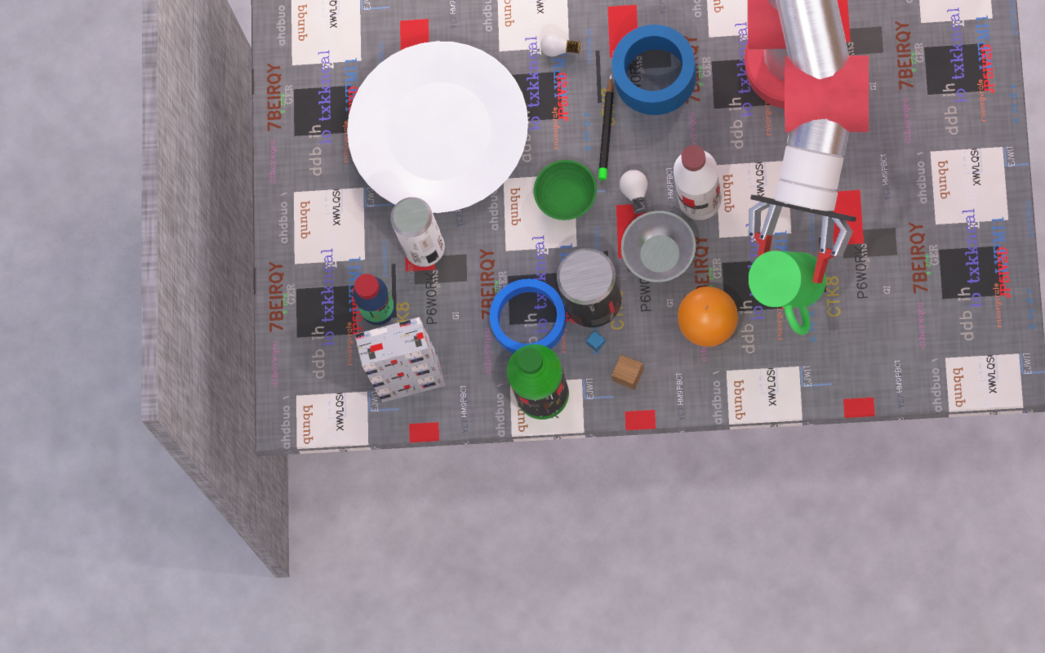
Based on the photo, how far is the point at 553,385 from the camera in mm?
3956

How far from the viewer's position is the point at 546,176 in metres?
4.143

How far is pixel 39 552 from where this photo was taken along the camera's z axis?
4837 millimetres

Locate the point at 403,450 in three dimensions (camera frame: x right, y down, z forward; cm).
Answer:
(-17.9, 18.6, 482.3)

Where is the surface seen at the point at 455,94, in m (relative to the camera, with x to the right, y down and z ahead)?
(-0.087, -0.305, 4.195)

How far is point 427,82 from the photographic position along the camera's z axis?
13.790 ft

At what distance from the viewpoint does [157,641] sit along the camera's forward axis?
4.779m

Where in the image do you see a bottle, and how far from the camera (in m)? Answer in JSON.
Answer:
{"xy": [697, 183], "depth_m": 3.994}

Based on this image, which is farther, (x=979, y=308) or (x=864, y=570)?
(x=864, y=570)

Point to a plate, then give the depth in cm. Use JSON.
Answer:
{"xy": [438, 126], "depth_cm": 418.5}

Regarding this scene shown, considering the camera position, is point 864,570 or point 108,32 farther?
point 108,32

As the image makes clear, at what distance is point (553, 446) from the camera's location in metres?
4.801

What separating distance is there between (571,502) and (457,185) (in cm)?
77.9

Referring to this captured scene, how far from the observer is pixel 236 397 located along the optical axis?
4435 mm

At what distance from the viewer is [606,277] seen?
3.993 meters

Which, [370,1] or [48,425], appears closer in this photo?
[370,1]

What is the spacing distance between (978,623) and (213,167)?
1300 mm

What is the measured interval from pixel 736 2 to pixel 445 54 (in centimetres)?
38.8

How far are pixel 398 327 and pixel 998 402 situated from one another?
759 millimetres
